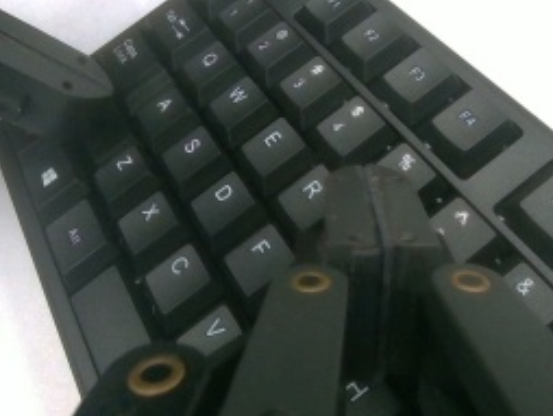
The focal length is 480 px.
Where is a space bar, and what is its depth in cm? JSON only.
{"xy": [116, 334], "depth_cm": 11.4}
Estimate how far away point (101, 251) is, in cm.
12.5
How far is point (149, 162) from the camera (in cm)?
13.5
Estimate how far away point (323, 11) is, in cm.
14.1
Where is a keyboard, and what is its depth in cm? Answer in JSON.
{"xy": [286, 81], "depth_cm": 13.2}
